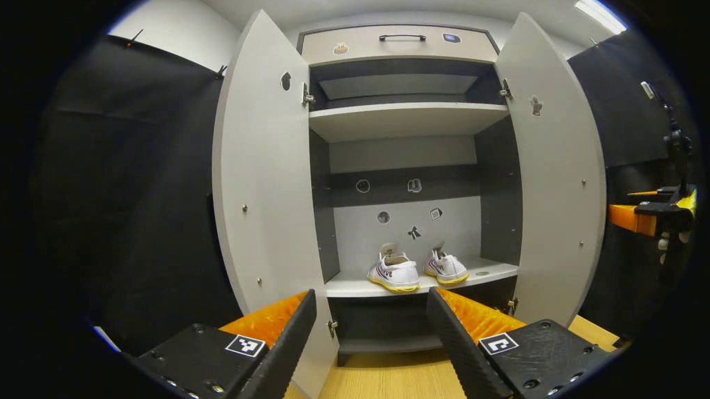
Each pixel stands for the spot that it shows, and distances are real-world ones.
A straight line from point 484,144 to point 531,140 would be 24.5 centimetres long.
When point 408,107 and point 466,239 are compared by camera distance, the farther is point 466,239.
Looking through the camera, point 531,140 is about 32.5 centimetres away.
